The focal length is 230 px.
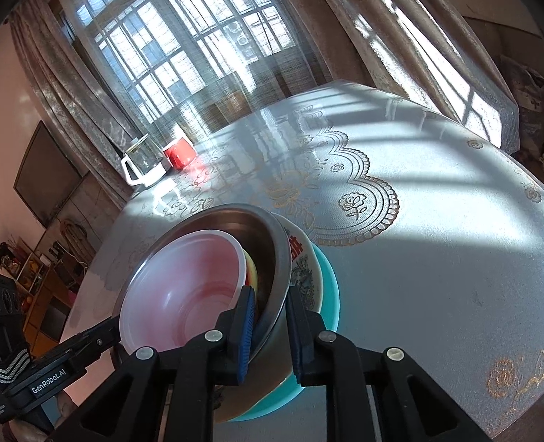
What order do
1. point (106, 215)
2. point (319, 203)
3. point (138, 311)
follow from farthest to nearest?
point (106, 215)
point (319, 203)
point (138, 311)

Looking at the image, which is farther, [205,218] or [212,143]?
[212,143]

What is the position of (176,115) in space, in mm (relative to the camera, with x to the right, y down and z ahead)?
(-487, -549, 1005)

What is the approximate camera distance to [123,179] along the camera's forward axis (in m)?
1.160

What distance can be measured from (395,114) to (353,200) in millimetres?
261

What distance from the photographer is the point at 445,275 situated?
13.9 cm

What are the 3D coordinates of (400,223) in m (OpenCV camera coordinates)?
(0.125, 0.001, 0.194)

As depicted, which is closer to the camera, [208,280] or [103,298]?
[208,280]

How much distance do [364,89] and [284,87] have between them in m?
0.568

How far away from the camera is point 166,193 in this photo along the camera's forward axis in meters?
0.580

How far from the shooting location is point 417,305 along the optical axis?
0.136 m

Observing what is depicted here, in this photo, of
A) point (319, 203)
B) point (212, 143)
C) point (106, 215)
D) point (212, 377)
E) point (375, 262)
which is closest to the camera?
point (212, 377)

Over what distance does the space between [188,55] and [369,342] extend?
4.473 feet

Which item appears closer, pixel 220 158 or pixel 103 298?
pixel 103 298

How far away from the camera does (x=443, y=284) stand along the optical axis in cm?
13.5

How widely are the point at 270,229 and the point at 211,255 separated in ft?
0.177

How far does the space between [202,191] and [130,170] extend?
415mm

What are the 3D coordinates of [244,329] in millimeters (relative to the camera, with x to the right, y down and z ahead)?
(-11, 42, 80)

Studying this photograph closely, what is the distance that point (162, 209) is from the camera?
505 mm

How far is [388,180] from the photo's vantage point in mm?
243

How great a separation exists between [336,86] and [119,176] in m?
1.257

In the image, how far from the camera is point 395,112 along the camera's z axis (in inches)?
14.14

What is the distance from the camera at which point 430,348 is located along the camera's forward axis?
0.357ft
